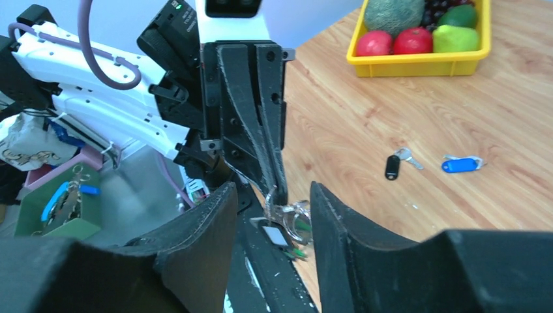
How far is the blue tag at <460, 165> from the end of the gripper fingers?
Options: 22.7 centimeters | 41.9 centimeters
41.9 centimeters
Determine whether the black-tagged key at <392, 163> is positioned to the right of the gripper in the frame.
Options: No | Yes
Yes
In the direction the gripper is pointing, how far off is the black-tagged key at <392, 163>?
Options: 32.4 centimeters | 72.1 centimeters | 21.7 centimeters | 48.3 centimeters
21.7 centimeters
